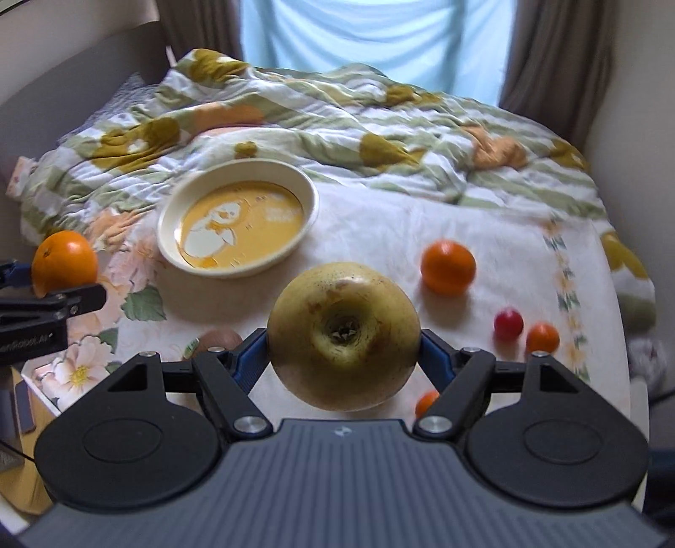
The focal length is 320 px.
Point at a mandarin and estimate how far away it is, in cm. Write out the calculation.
Pixel: (448, 267)
Edges: (434, 293), (459, 243)
Span in pixels = √((459 − 434)² + (293 − 243)²) = 56 px
Real span ≈ 5.5 cm
Depth = focal length × real span ÷ span in pixels = 320 × 5.5 ÷ 56 = 31.4 cm
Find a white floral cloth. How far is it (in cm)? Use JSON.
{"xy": [380, 228], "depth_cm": 36.6}
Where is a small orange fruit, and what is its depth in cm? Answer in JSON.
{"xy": [542, 338], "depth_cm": 24.6}
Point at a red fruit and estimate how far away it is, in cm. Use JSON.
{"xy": [508, 323], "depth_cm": 26.4}
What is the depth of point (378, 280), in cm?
12.0
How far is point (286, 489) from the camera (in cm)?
4.0
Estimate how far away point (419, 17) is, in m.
1.066
